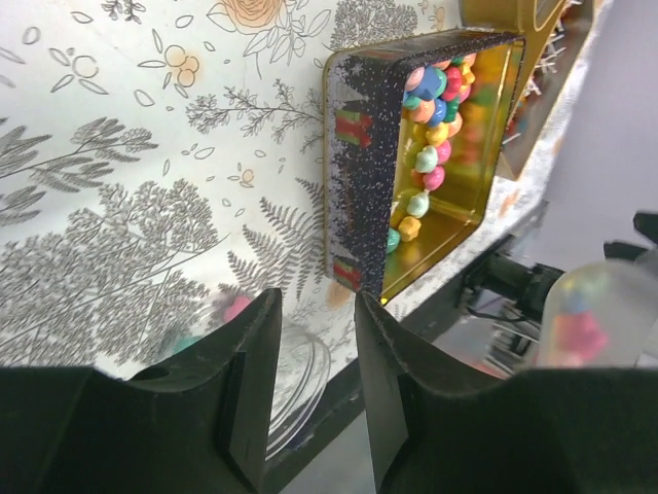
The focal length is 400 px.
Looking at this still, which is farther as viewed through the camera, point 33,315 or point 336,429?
point 336,429

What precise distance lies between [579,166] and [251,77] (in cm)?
80.3

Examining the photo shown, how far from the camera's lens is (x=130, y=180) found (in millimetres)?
177

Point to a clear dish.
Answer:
(299,382)

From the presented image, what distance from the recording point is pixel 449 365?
0.081 metres

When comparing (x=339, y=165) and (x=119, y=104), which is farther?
(x=339, y=165)

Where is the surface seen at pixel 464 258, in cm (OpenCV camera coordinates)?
(20.8, 1.2, 58.5)

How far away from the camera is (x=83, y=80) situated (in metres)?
0.149

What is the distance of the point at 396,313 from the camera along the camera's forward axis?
1.550 ft

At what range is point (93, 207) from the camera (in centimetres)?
17.0

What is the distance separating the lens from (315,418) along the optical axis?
1.387ft

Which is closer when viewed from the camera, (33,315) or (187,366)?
(187,366)

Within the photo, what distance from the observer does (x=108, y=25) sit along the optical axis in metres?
0.147

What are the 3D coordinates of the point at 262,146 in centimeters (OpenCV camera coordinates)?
(-3.3, -5.8, 22.5)

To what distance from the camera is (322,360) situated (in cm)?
38.2

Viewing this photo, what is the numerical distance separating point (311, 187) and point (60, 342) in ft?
0.541

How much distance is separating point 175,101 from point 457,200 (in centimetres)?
29.8

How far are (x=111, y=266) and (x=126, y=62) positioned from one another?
0.291 feet
